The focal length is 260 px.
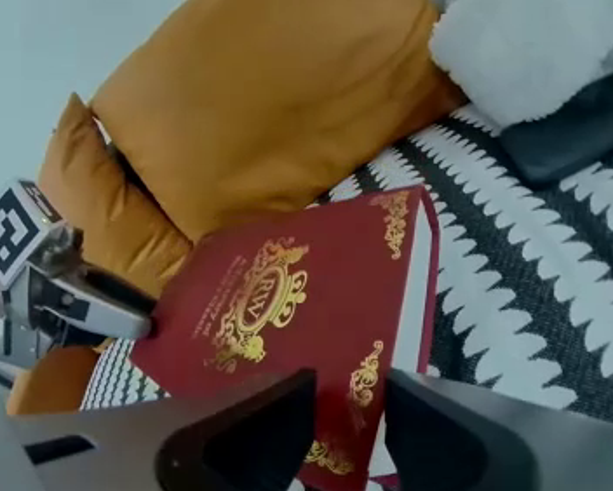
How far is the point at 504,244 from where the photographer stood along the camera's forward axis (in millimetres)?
152

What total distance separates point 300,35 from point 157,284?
17.48 inches

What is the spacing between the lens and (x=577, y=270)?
10.9cm

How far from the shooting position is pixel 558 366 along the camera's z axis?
95 millimetres

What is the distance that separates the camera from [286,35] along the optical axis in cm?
26.9

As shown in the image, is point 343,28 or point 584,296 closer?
point 584,296

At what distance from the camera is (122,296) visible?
0.28 metres

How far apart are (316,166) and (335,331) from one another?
0.27 m

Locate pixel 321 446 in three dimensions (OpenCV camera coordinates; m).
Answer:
(0.004, 0.087, 0.098)

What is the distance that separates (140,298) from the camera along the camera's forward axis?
28.0cm

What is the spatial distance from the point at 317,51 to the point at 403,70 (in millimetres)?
108

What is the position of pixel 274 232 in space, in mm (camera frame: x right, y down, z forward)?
(-24, -9, 192)

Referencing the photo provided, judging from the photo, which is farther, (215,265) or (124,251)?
(124,251)

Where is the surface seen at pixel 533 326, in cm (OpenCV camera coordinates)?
(12.9, 4.8, 11.3)

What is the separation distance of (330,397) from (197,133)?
343 mm

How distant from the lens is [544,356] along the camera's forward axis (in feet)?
0.34

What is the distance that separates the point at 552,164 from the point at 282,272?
0.22 metres

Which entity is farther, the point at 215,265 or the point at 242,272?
the point at 215,265

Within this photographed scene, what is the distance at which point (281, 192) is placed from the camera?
1.193 ft

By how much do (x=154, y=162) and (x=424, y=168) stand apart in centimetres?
36.3

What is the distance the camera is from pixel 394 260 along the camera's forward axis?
0.407ft

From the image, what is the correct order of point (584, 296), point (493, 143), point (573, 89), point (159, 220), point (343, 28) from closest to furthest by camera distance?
point (584, 296) < point (573, 89) < point (493, 143) < point (343, 28) < point (159, 220)

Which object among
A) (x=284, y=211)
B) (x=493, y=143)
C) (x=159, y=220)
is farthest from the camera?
(x=159, y=220)
